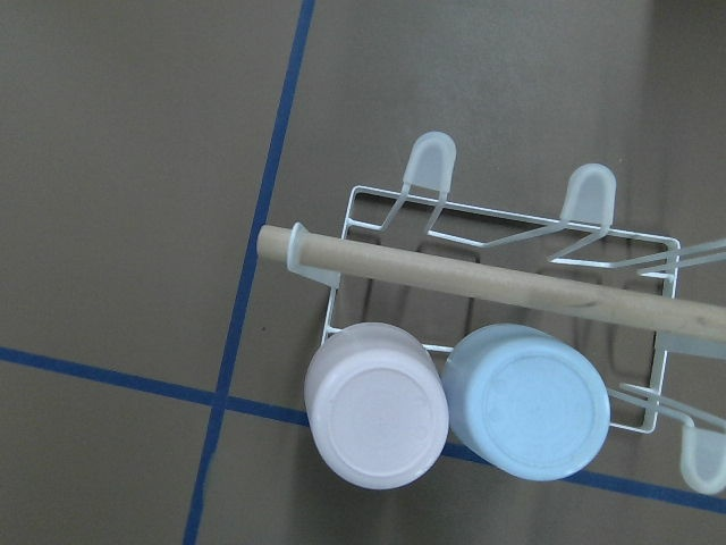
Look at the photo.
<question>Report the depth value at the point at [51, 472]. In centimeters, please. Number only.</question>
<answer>38.2</answer>
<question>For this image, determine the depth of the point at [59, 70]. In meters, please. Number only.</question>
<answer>0.413</answer>
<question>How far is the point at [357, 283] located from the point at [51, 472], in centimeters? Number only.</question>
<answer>26.3</answer>
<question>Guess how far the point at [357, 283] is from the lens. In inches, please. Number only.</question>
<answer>15.0</answer>
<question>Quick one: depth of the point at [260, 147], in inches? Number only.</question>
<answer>15.6</answer>
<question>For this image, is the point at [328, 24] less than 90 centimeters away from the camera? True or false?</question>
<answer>true</answer>
